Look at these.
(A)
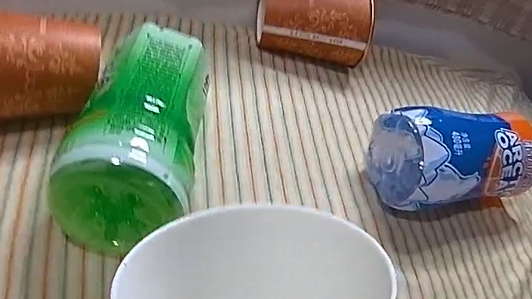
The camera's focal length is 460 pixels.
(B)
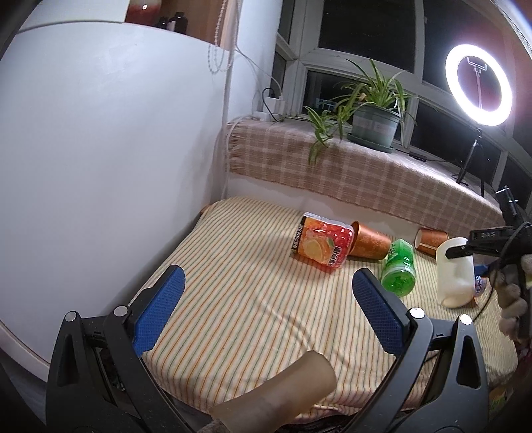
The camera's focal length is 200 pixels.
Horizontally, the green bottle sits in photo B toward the right.
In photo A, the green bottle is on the left.
